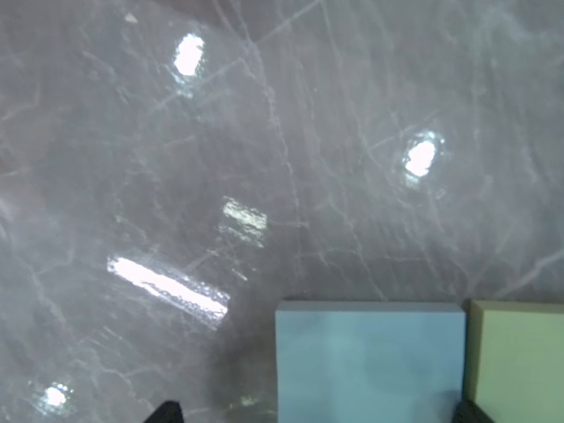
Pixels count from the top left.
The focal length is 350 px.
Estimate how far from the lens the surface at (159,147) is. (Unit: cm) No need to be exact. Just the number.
11

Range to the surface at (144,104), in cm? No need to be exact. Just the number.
11

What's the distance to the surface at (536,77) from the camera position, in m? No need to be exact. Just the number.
0.09

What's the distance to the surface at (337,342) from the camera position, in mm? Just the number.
94

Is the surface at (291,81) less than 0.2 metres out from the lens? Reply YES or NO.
YES

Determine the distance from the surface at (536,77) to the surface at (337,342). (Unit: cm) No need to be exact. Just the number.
9

